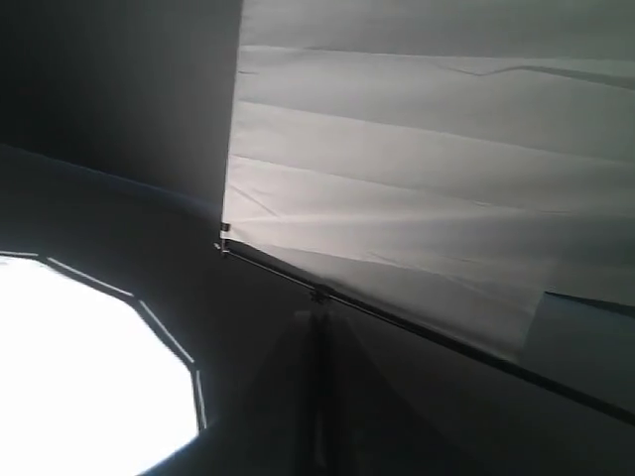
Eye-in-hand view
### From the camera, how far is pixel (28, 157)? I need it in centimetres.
~176 centimetres

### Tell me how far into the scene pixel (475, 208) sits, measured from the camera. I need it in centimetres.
~88 centimetres

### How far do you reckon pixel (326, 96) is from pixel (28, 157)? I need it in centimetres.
~134 centimetres

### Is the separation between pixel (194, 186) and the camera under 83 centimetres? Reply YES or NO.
NO

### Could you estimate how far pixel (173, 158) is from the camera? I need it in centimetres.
~145 centimetres

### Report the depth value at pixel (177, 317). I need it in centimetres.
~111 centimetres

